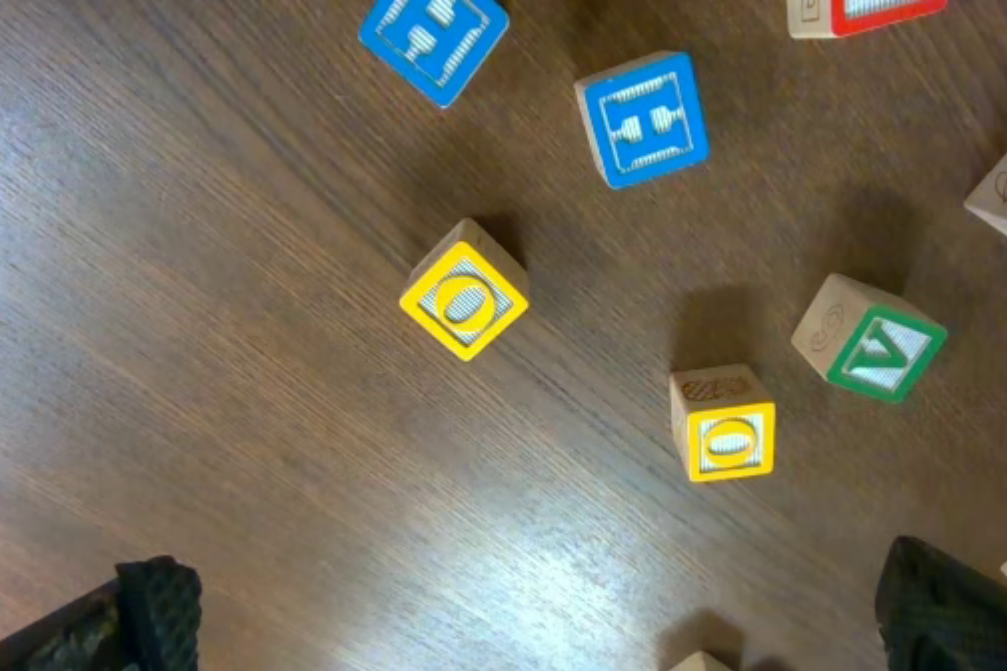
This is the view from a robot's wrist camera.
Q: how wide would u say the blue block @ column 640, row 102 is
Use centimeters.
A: 3 centimetres, roughly.
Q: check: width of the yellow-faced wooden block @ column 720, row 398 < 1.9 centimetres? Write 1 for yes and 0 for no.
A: 0
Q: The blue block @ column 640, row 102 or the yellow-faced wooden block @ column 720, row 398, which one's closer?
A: The blue block sits closer.
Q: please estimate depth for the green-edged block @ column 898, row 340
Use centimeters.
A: Around 21 centimetres.
